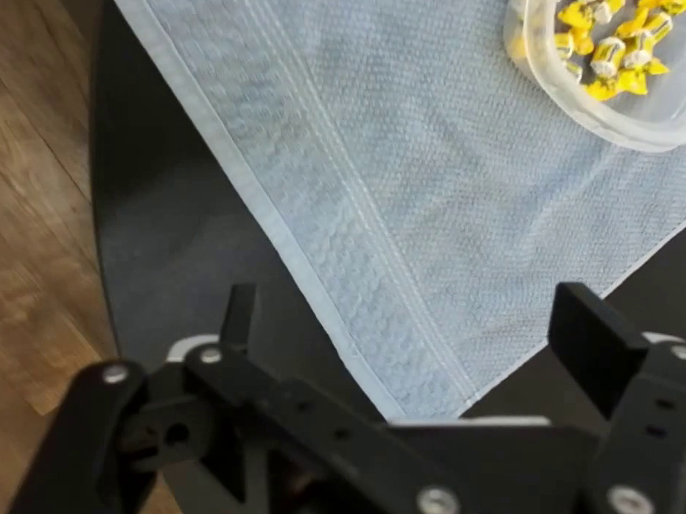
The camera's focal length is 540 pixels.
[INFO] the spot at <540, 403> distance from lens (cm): 42
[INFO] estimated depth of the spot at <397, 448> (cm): 8
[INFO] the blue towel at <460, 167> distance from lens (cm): 35
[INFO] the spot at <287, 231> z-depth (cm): 30
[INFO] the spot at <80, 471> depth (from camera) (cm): 8
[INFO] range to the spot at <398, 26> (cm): 31
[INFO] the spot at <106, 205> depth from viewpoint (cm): 26
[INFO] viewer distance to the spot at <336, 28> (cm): 29
